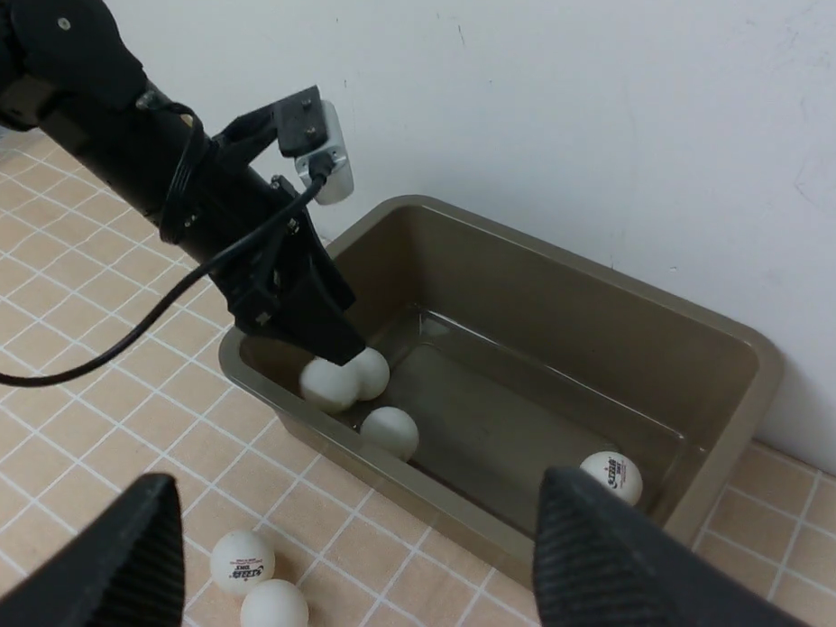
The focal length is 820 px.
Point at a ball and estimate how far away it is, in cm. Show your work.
Location: (243, 562)
Edges: (218, 585), (264, 540)
Apparent span = sqrt((264 - 218)^2 + (585 - 540)^2) = 64 px
Real span ≈ 3.7 cm
Depth = focal length * real span / apparent span = 820 * 3.7 / 64 = 47.4 cm
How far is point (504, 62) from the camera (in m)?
0.530
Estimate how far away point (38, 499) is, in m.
0.575
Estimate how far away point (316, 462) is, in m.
0.582
